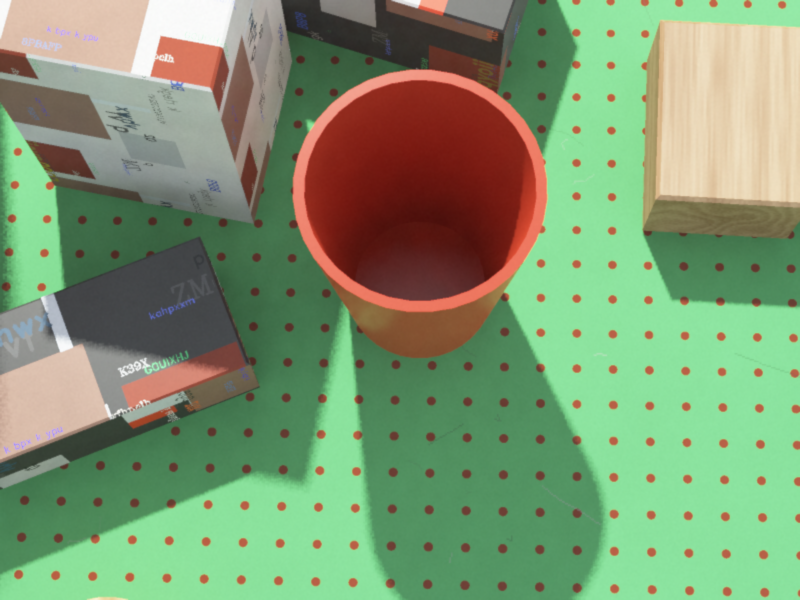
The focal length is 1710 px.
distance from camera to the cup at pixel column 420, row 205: 55.5 centimetres.
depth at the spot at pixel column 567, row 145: 57.8 centimetres.
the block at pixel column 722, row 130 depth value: 54.0 centimetres.
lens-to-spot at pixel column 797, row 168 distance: 53.7 centimetres.
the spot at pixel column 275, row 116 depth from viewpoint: 57.3 centimetres.
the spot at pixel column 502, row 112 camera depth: 47.1 centimetres.
